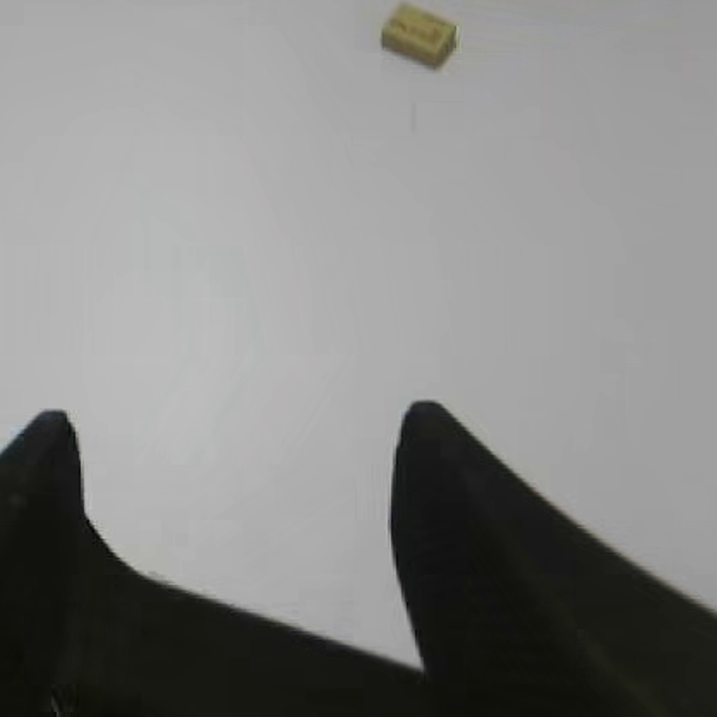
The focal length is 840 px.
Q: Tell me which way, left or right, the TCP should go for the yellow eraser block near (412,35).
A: right
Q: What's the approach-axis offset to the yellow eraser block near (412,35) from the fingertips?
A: 324 millimetres
